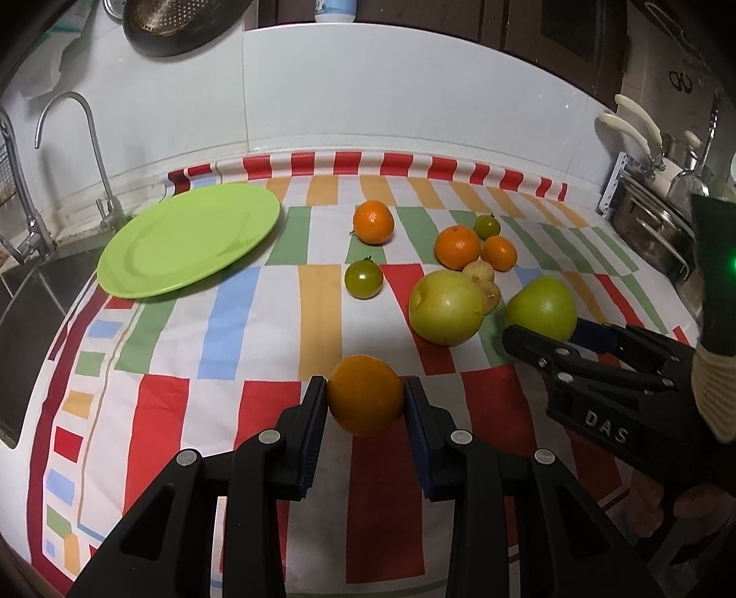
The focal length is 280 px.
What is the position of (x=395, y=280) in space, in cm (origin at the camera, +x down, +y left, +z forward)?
(-2.6, -2.5, 23.0)

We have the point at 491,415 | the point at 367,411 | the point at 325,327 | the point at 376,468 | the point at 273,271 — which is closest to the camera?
the point at 367,411

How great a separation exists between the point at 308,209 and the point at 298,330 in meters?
0.180

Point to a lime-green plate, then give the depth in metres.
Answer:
(189, 239), 0.254 metres

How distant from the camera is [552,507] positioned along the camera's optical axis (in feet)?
0.141

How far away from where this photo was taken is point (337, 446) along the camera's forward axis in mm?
138

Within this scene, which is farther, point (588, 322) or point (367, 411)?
point (588, 322)

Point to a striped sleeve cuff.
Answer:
(711, 391)

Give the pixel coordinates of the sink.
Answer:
(32, 295)

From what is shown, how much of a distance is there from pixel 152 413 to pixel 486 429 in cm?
20.8

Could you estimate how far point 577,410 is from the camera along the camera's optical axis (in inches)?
3.26

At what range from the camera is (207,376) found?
15.8 cm

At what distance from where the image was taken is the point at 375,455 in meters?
0.136

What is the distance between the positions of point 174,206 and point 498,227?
15.74 inches

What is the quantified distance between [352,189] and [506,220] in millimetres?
213

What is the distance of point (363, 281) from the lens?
0.662ft

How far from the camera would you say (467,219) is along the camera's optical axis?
31.9cm

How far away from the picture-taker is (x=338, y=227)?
11.15 inches

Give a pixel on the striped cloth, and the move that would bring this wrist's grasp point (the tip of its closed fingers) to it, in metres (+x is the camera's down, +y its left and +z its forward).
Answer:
[258,331], offset (-0.022, 0.073, 0.055)

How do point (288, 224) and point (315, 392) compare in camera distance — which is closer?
point (315, 392)

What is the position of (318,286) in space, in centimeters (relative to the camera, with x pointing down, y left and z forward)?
(-2.1, 3.7, 22.0)
